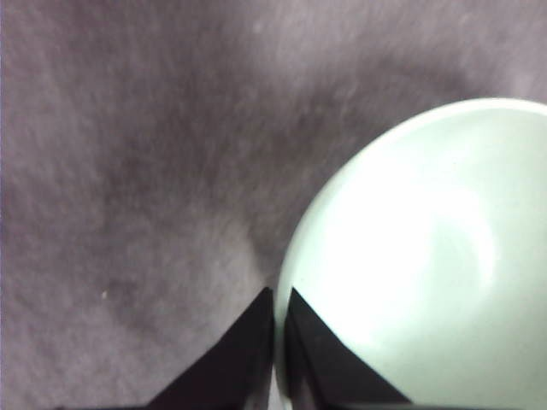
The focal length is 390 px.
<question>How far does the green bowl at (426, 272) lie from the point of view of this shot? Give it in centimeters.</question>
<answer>The camera is 16.8 centimeters from the green bowl at (426, 272).</answer>
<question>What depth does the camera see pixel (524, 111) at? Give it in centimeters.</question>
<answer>It's 11.9 centimeters away.</answer>
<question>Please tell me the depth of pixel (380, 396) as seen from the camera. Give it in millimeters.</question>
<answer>The camera is 68 millimeters from pixel (380, 396).</answer>
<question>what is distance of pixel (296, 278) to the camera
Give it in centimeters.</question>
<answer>It's 11.4 centimeters away.</answer>
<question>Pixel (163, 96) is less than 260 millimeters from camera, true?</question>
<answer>yes</answer>
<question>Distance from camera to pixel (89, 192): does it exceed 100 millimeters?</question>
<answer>yes</answer>
